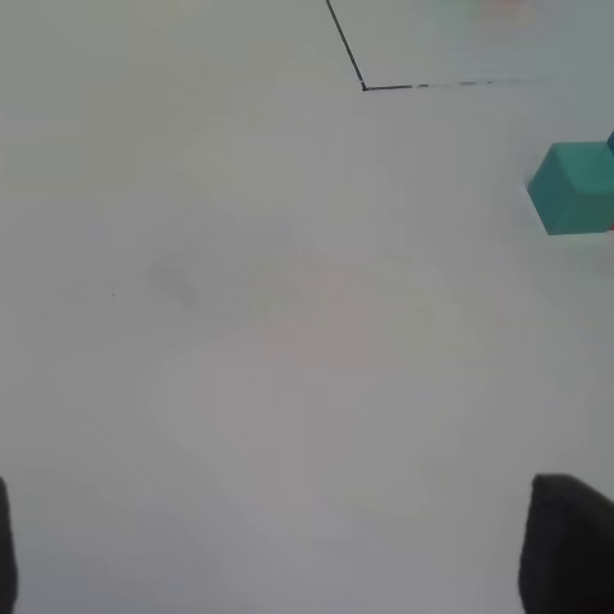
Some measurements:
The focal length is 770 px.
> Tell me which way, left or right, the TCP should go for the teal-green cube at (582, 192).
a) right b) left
a) right
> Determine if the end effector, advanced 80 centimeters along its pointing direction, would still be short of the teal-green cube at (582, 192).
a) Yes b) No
b) No
